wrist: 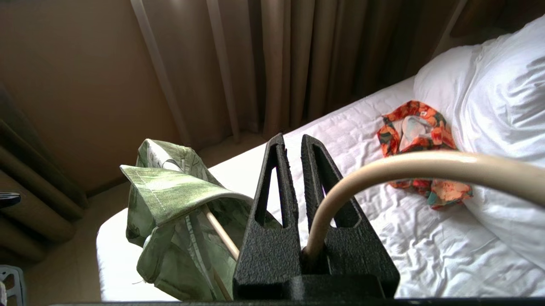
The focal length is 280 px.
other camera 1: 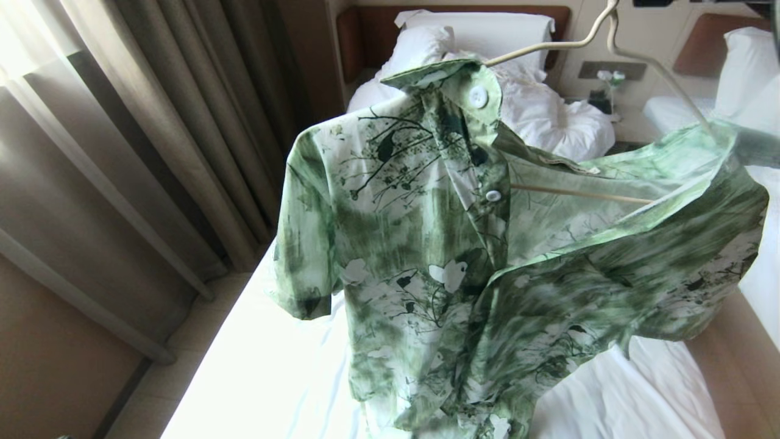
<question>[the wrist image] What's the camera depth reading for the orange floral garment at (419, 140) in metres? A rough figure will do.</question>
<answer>About 0.9 m.</answer>
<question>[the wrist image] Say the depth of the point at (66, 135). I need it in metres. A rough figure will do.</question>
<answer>About 1.4 m.</answer>
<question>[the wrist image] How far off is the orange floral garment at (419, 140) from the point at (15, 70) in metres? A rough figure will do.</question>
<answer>About 1.6 m.</answer>
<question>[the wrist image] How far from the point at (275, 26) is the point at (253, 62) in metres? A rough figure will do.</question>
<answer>About 0.3 m.</answer>
